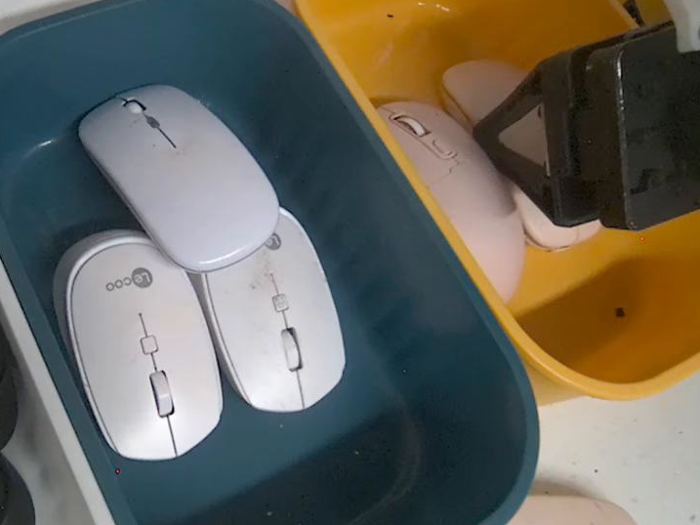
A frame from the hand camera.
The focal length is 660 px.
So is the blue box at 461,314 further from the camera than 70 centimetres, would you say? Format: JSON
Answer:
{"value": false}
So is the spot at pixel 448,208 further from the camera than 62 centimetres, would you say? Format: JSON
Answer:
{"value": false}
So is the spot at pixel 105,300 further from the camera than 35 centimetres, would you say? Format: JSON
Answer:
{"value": false}
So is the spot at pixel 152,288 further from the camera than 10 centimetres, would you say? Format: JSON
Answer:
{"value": true}
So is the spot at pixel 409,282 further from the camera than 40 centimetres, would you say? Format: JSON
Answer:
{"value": false}
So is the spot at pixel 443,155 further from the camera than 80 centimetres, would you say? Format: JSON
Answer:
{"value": false}
